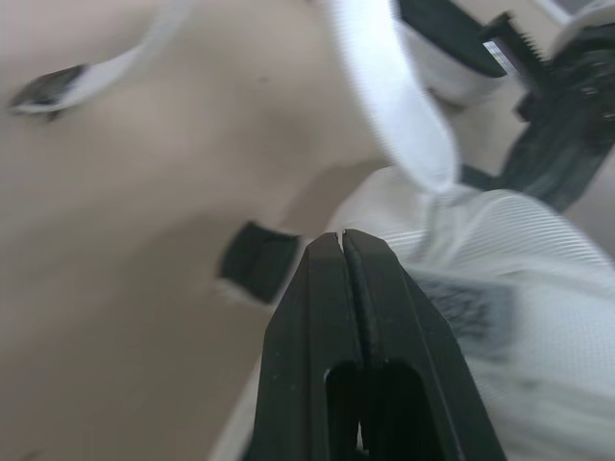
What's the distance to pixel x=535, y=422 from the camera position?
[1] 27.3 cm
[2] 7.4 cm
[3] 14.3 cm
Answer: [2] 7.4 cm
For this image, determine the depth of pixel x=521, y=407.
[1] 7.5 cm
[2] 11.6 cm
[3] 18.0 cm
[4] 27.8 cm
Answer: [1] 7.5 cm
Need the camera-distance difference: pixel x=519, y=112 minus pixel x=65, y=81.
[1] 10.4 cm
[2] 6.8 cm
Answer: [2] 6.8 cm
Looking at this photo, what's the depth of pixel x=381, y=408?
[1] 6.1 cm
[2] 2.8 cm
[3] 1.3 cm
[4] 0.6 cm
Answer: [1] 6.1 cm
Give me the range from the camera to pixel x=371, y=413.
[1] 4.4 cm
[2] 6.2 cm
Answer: [2] 6.2 cm
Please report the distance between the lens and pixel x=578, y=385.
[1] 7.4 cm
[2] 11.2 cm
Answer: [1] 7.4 cm
